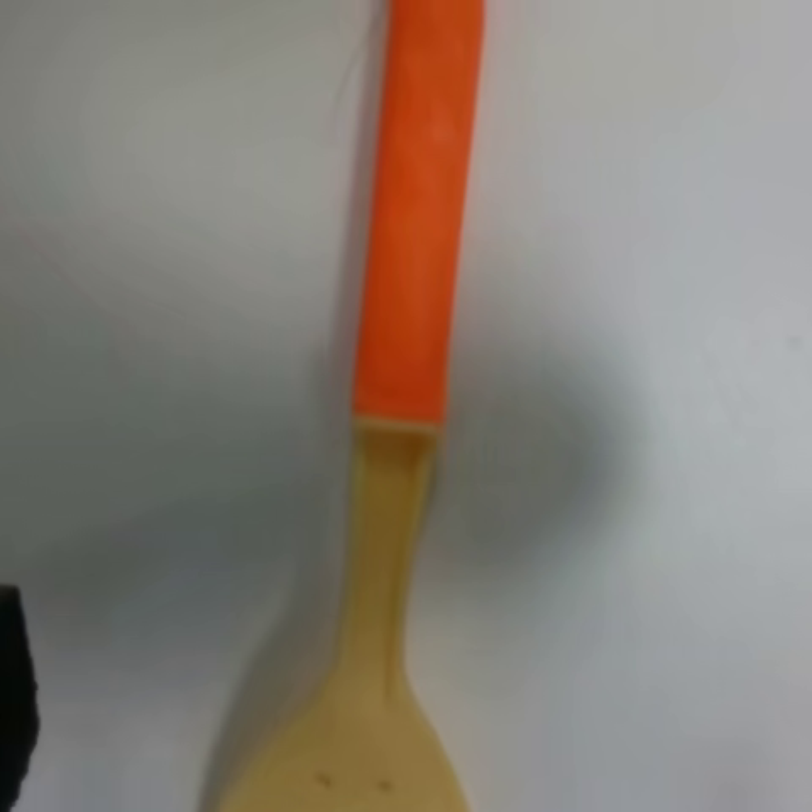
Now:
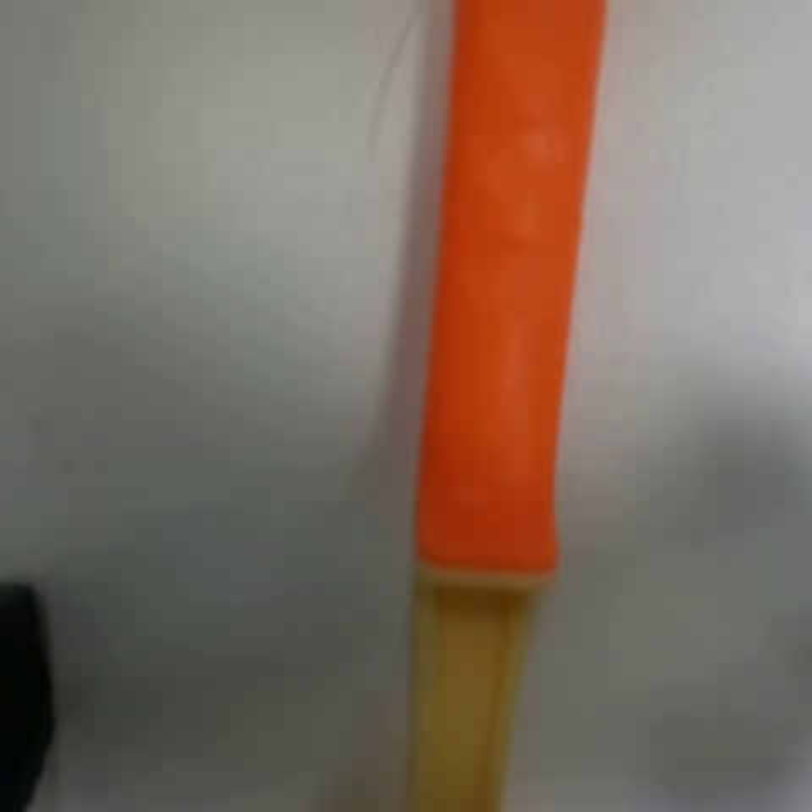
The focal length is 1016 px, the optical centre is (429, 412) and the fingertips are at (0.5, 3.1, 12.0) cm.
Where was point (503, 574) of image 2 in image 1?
[410, 422]
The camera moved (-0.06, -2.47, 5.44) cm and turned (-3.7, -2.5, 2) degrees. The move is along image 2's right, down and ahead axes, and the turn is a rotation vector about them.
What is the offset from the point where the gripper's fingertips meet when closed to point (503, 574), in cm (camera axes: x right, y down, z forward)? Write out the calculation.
Match in image 1: (410, 422)
Lens distortion: small
Corrected for the turn = (410, 422) rotated by (3.7, 2.5, -2) degrees = (454, 356)
Disparity in y = 356 - 574 = -218 px
Pixels from centre = 356 - 412 = -56 px
Depth = (focal length * move down - pixels from centre * move ahead) / disparity = (1016 * (-2.47) - (-56) * 5.44) / (-218) = (-2509.52 - (-304.64)) / (-218) = -2204.88 / (-218) = 10.1 cm
Right of the camera = (x - centre x) * depth / focal length = (503 - 429) * 10.1 / 1016 = 0.7 cm
Down from the camera = (y - centre y) * depth / focal length = (574 - 412) * 10.1 / 1016 = 1.6 cm
From the fingertips = (right, down, depth) - fingertips = (0.7, 1.6, 10.1) - (0.5, 3.1, 12.0) = (0.2, -1.5, -1.9) cm
Would closing now pinch that exact spot? no
